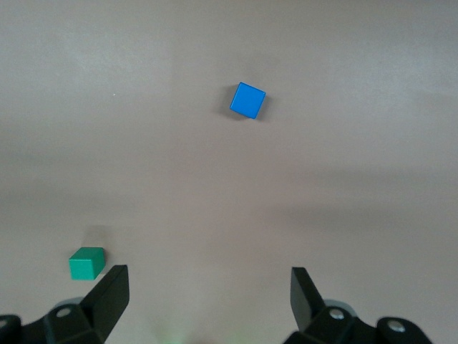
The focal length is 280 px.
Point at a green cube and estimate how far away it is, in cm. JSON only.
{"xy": [86, 263], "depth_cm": 56.5}
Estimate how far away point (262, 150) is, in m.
0.556
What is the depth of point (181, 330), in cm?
66.6
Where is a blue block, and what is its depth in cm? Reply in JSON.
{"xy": [248, 98], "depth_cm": 48.5}
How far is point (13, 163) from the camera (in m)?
0.560
